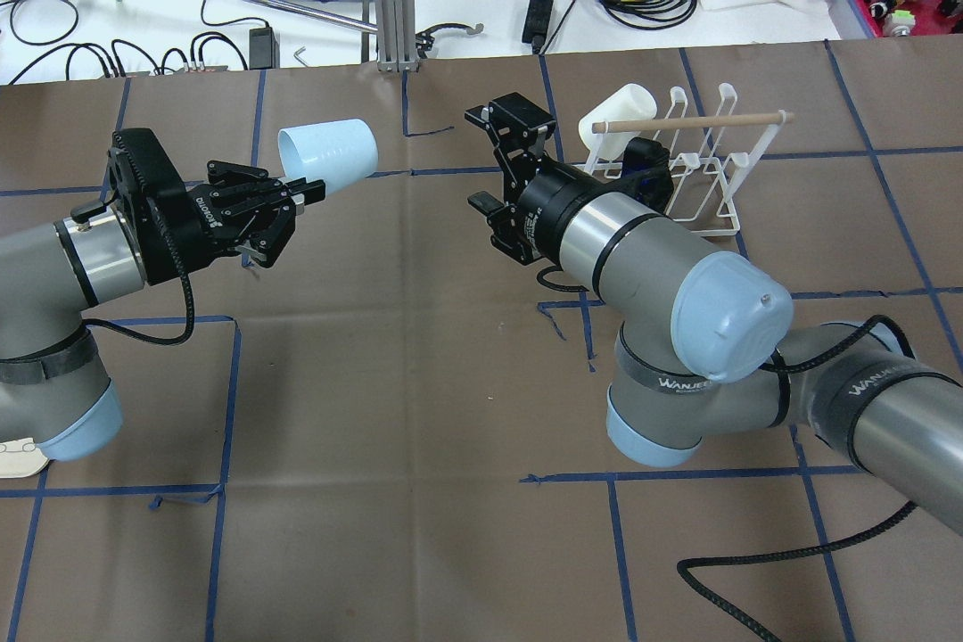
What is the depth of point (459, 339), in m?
0.862
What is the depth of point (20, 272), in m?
0.470
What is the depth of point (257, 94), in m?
1.069
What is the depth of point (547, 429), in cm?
80.4
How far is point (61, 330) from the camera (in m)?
0.499
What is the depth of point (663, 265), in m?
0.413
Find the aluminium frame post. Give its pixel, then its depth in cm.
(396, 19), 97.0 cm
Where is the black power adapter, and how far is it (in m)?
(264, 48), 1.203 m
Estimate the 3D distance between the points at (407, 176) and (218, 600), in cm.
65.2
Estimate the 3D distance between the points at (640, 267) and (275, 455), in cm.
54.5
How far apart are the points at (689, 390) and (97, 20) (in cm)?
135.1
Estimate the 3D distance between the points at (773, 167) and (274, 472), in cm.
86.1
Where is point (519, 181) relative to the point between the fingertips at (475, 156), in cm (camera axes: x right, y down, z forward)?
2.8, 4.3, -7.9
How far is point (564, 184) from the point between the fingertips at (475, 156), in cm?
15.0
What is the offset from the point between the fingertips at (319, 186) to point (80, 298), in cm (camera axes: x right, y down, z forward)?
-17.8, 11.3, -11.0
